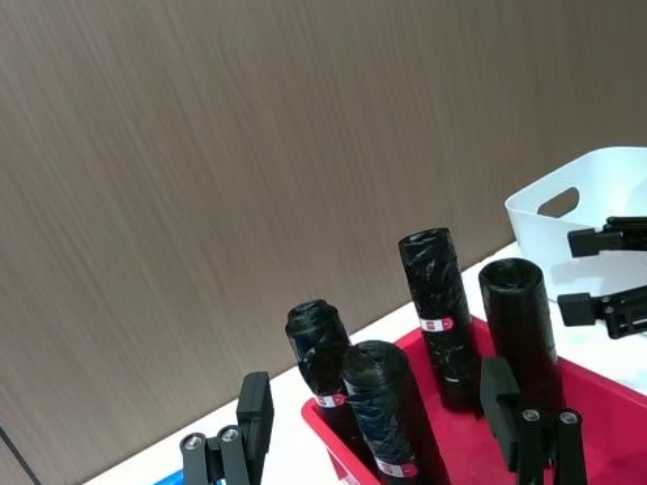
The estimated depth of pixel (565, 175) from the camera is 60.5 cm.
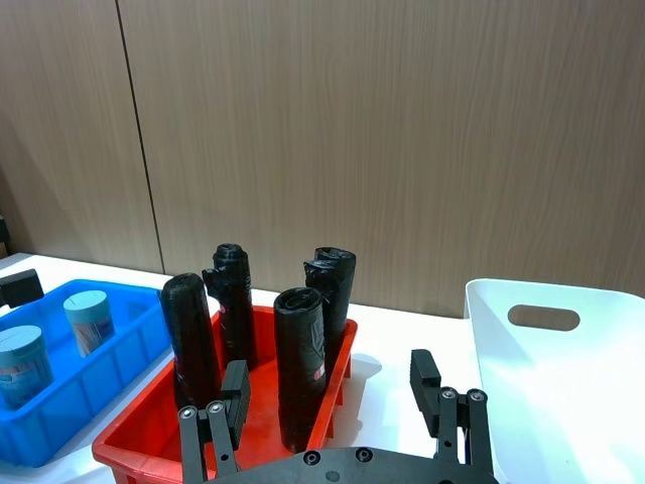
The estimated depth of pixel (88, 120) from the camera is 69.4 cm.
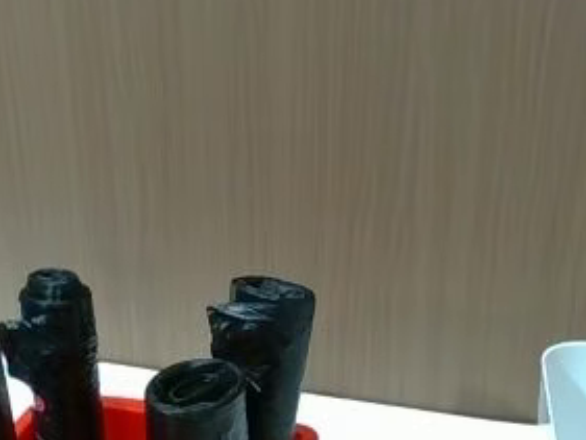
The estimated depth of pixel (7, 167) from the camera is 66.7 cm.
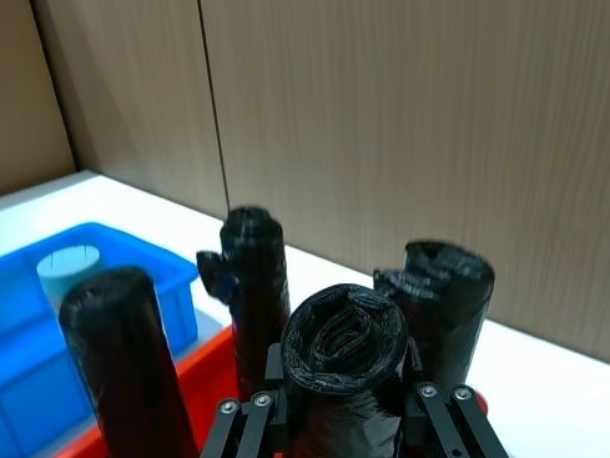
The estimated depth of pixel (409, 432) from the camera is 13.4 cm.
